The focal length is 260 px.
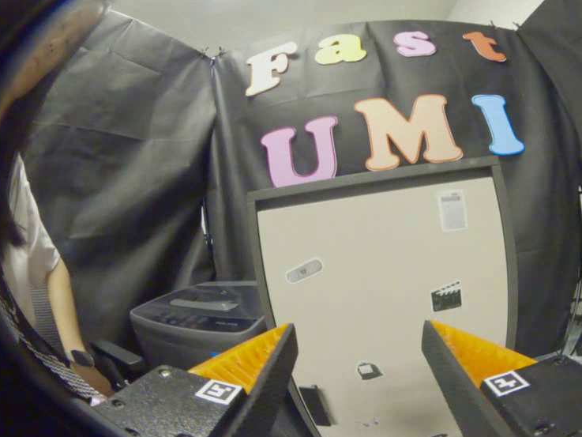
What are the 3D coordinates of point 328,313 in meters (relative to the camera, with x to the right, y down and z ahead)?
(0.038, 0.127, 0.282)

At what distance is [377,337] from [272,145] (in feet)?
2.743

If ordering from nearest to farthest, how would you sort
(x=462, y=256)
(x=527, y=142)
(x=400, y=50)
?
(x=462, y=256) → (x=527, y=142) → (x=400, y=50)

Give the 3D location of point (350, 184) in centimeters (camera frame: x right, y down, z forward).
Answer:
(6.4, -4.3, 27.5)

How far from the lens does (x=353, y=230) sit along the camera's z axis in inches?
10.94

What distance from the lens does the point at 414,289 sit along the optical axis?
0.827 feet

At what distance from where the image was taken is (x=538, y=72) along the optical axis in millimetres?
558

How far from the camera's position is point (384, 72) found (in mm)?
782

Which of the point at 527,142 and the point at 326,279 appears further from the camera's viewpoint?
the point at 527,142

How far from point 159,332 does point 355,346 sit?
1.343 ft

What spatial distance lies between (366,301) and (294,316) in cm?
8.9

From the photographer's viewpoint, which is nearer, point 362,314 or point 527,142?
point 362,314

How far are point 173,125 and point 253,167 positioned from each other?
0.375 m

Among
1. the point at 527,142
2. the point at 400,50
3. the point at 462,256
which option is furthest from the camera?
the point at 400,50

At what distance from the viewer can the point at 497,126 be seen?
24.93 inches

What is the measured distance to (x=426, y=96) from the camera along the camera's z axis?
70.9 cm

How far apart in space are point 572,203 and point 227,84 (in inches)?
62.03

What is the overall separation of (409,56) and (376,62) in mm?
141

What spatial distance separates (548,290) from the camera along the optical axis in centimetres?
54.8

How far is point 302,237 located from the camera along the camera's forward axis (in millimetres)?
296

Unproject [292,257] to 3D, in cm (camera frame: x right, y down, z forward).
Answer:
(0.1, 5.1, 29.9)

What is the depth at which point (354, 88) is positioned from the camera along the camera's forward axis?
0.815 metres
